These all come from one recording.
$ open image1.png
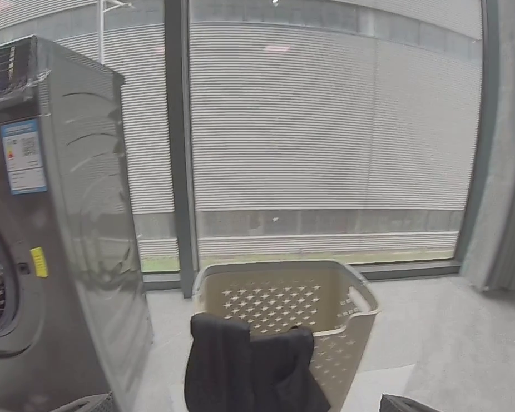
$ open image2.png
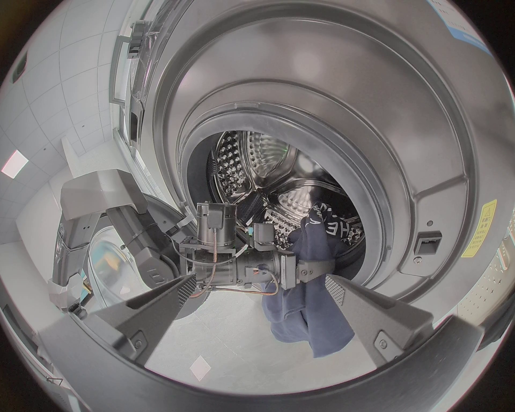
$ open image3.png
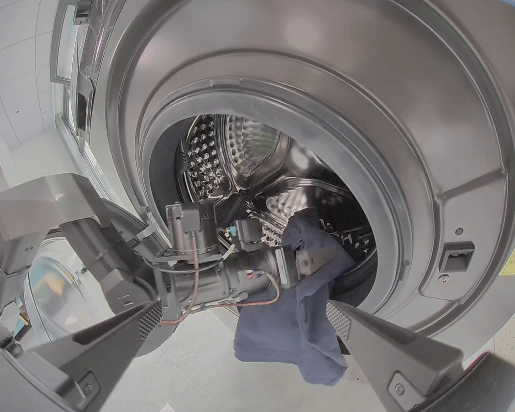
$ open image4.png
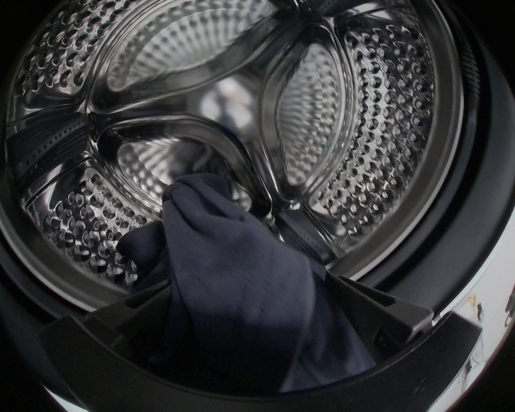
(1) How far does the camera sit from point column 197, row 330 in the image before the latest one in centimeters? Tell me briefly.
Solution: Point column 197, row 330 in the image before the latest one sits about 60.8 cm away.
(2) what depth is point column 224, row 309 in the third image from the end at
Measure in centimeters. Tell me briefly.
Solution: Looks like 58.4 cm.
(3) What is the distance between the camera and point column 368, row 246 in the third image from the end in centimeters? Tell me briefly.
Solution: Close to 9.8 cm.
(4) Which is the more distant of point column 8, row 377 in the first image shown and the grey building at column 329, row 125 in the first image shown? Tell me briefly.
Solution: Probably the grey building at column 329, row 125 in the first image shown.
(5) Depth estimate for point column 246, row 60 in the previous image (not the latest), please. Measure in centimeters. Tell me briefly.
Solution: 8.1 cm or so.
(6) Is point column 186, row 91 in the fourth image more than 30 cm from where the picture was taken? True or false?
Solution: false
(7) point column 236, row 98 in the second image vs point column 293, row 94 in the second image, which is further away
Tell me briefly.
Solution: My answer is point column 236, row 98 in the second image.
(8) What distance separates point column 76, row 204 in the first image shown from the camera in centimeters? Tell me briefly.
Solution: I'd estimate 45.1 cm.
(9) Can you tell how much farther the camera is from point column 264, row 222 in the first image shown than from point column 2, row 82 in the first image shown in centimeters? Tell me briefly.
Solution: Around 96.0 cm, I think.
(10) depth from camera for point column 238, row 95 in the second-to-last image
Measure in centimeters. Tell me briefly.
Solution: Around 9.0 cm.
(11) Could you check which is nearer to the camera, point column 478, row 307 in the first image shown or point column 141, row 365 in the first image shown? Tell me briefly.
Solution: Point column 141, row 365 in the first image shown, by the look of it.
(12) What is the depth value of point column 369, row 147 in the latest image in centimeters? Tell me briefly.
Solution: The depth is 18.1 cm.
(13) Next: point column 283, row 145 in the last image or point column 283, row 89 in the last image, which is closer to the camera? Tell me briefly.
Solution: Point column 283, row 89 in the last image is closest.
